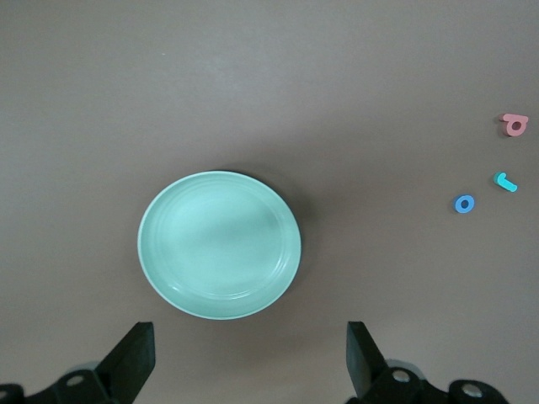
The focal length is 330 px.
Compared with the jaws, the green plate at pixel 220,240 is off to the left.
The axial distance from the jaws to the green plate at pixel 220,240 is 256 mm.
